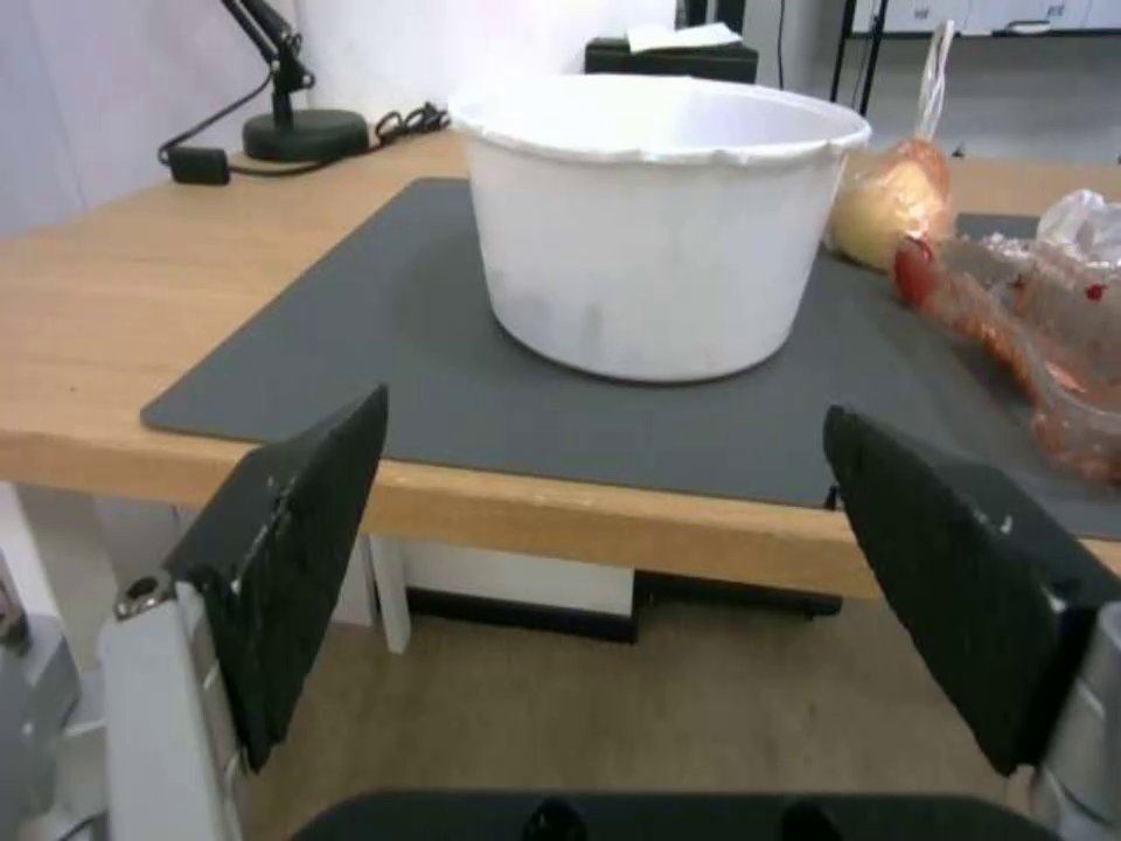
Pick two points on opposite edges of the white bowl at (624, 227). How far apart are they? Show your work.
Real size ≈ 17.9 cm
Edge pixels: (478, 223), (821, 233)
Apparent size = √((821 − 478)² + (233 − 223)²) = 343 px
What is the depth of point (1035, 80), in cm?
253.8
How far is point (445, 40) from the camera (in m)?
0.838
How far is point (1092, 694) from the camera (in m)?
0.070
